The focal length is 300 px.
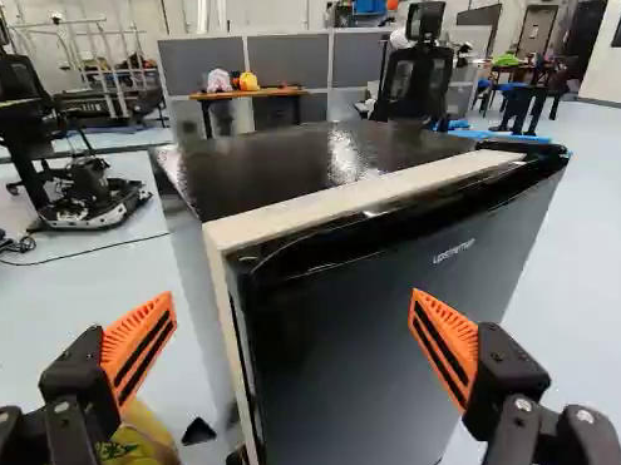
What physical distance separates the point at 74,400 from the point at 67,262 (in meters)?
1.881

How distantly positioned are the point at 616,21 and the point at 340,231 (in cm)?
807.6

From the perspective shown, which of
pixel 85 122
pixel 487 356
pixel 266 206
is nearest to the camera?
pixel 487 356

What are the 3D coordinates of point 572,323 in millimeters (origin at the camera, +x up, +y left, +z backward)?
(-347, -993, -1187)

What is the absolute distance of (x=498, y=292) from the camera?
456 mm

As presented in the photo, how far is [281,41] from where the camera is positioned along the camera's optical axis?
8.677 ft

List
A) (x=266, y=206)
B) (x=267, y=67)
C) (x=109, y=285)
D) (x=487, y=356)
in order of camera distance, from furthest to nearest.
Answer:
(x=267, y=67), (x=109, y=285), (x=266, y=206), (x=487, y=356)

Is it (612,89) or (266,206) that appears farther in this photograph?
(612,89)

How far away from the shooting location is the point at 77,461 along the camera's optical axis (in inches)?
3.26

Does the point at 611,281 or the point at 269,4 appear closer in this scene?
the point at 611,281

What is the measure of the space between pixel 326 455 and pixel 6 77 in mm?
2512

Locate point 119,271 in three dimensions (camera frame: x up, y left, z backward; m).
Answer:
(-0.197, 0.966, -1.453)

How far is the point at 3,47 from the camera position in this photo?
158.4 centimetres

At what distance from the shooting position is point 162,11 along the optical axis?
5.073 meters

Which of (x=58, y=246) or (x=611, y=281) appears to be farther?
(x=58, y=246)

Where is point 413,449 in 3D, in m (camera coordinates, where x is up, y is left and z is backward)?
(-0.405, -0.191, -0.567)

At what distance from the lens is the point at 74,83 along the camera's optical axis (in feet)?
16.329

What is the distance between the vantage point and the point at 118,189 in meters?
2.082

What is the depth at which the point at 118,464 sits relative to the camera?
61.9 centimetres

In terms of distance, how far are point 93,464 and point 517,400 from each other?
0.462 feet

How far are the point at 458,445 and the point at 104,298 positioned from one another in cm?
142.0

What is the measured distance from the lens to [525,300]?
129.6 centimetres

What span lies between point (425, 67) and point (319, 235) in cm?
181.9
